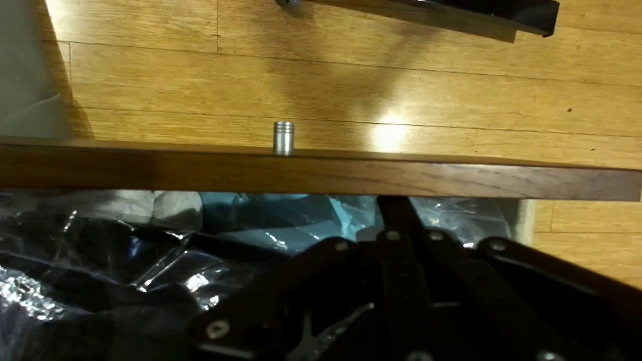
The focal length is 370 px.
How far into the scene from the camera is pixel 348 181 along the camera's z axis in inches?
5.95

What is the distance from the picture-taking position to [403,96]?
35.98 inches

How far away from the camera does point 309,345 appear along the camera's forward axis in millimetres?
109

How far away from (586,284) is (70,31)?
98.5 cm

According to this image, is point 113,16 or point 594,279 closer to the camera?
point 594,279

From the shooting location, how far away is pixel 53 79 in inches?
30.72

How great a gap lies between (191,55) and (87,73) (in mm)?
224

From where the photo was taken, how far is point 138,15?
2.634 feet

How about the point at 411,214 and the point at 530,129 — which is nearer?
the point at 411,214

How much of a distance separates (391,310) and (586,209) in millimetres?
1193

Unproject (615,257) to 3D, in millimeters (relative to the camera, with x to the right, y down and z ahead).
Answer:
(847, 221, 1069)

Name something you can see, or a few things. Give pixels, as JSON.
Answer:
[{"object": "silver knob", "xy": [284, 138]}]

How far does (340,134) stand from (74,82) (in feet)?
1.967

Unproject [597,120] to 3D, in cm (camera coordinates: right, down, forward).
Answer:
(74.6, -16.8, 100.3)

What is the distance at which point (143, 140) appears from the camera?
0.837 meters

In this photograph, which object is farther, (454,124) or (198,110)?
(454,124)

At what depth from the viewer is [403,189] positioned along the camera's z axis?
0.154 metres

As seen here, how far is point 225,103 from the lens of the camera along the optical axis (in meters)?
0.853
